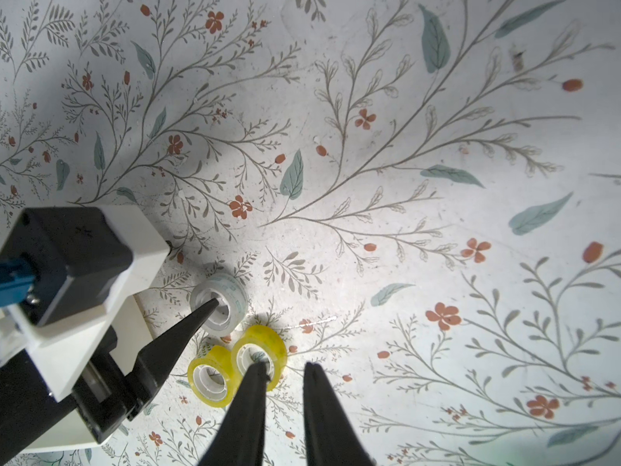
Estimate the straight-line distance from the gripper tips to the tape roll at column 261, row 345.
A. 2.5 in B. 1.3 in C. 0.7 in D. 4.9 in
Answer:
D
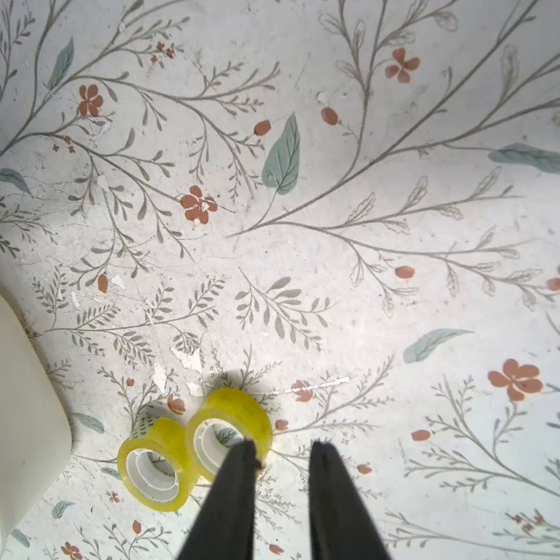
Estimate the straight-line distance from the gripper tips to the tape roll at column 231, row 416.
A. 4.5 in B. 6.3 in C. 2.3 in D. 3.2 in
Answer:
A
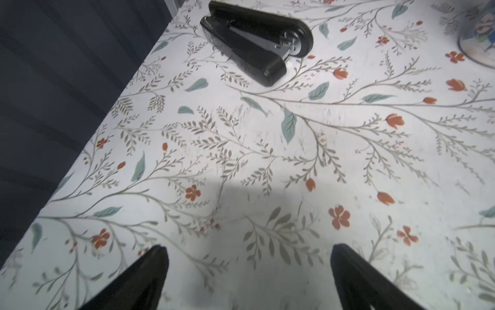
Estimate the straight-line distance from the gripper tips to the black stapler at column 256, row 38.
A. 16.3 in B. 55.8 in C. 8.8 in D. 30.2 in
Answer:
C
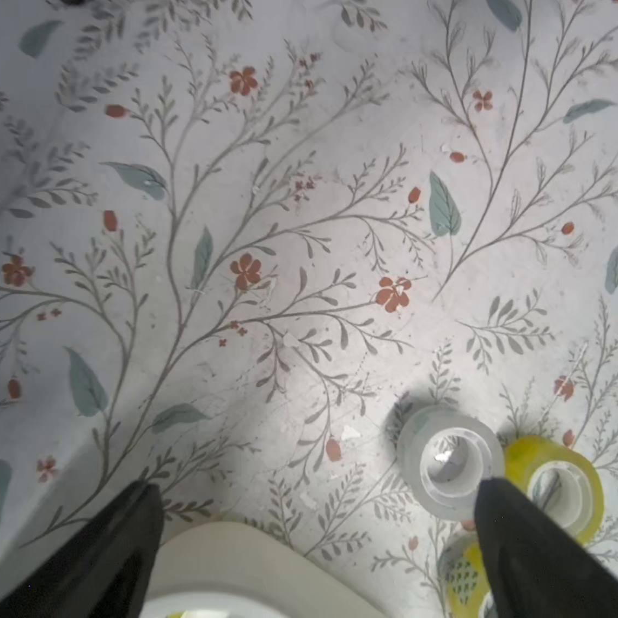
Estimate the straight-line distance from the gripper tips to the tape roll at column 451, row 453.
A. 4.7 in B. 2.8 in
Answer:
A
